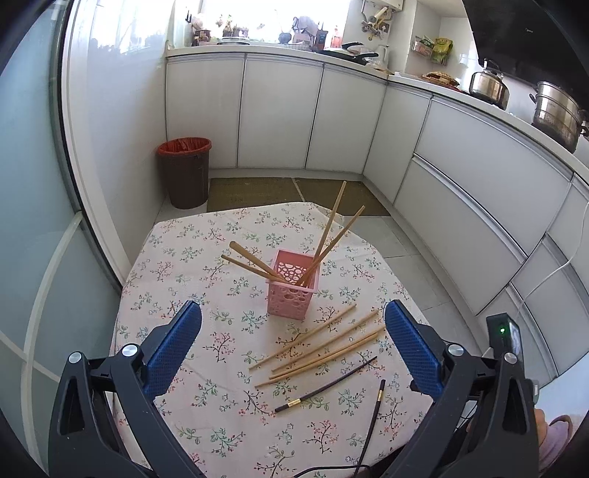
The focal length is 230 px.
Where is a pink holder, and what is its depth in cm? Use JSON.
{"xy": [287, 301], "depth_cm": 36.2}
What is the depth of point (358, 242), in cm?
59.0
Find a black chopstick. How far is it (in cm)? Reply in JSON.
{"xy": [293, 402], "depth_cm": 27.6}
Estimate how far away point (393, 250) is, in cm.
100.6
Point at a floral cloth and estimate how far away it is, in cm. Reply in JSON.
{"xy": [225, 424], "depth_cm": 23.5}
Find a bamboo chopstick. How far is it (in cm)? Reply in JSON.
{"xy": [305, 336], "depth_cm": 36.7}
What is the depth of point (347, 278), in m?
0.489
